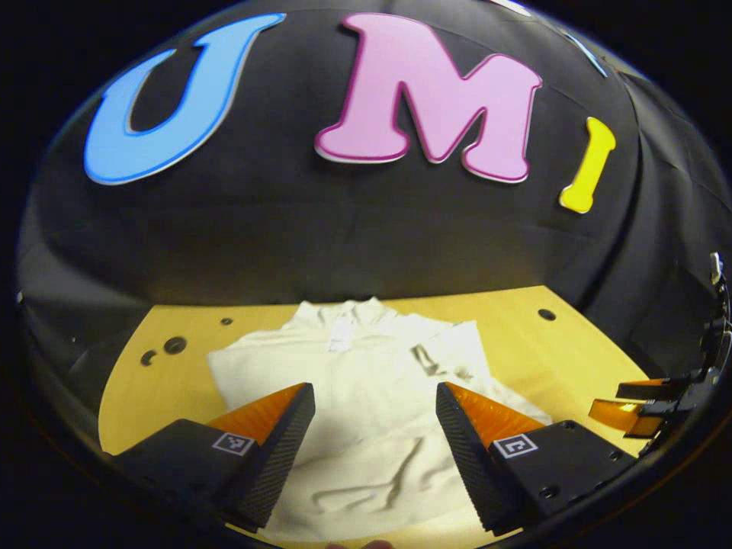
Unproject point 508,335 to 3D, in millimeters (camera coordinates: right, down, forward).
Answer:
(290, 141, 420)

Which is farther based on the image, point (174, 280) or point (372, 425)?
point (174, 280)

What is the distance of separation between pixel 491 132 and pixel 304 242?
353 millimetres

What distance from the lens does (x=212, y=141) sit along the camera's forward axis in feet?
0.753

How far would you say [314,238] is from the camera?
14.60 inches

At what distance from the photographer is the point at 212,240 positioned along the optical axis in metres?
0.336

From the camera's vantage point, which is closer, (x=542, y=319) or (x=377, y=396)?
(x=377, y=396)

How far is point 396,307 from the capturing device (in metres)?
0.498

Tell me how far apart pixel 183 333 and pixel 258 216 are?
1.064ft

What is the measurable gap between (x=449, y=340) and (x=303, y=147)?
1.324 ft

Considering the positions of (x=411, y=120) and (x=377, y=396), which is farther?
(x=377, y=396)

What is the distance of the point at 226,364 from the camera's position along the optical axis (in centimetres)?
33.4

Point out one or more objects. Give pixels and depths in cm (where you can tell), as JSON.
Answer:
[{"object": "white sweatshirt", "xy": [357, 380], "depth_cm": 33.9}, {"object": "bench", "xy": [150, 389]}, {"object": "sleeve", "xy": [453, 354], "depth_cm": 36.2}]

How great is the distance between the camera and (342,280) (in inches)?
17.64

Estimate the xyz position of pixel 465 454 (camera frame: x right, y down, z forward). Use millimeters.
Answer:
(41, 88, 70)

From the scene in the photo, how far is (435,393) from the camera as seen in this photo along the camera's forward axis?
317 mm

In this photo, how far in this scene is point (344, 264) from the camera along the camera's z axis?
420 millimetres

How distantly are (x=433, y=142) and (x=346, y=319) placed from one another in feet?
1.235
